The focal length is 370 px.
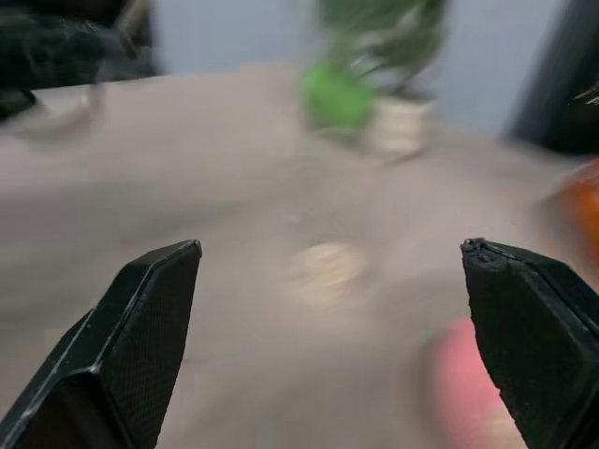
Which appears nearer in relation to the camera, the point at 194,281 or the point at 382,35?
the point at 194,281

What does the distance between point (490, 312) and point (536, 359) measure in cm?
1.7

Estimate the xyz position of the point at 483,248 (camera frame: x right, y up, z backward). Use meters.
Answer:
(0.047, -0.006, -0.092)

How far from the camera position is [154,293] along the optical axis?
0.071 meters

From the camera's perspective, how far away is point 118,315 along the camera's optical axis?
0.208 feet

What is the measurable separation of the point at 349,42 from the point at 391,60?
0.053 metres

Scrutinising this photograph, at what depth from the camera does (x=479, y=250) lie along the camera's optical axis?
0.092 meters

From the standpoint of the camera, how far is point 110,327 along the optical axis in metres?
0.061

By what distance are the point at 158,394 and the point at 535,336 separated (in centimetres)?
7.2

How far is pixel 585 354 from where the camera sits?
57mm

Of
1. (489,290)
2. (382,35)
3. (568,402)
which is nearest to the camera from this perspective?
(568,402)

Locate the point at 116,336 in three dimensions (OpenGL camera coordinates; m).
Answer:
(-0.029, -0.018, -0.060)

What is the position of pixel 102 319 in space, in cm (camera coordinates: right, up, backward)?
(-3.3, -1.6, -6.3)

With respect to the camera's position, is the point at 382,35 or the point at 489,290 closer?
the point at 489,290

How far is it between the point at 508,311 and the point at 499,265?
1.0 centimetres

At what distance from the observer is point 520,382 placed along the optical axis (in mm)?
72

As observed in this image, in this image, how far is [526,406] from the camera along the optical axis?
0.070 m

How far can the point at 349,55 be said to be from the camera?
1.427 ft

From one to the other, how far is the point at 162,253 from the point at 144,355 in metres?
0.026

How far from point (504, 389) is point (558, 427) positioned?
0.015 m

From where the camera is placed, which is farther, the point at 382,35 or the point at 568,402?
the point at 382,35

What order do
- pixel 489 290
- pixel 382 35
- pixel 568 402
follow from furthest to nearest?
pixel 382 35 > pixel 489 290 > pixel 568 402

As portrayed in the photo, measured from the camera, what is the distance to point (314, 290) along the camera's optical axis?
0.293 meters
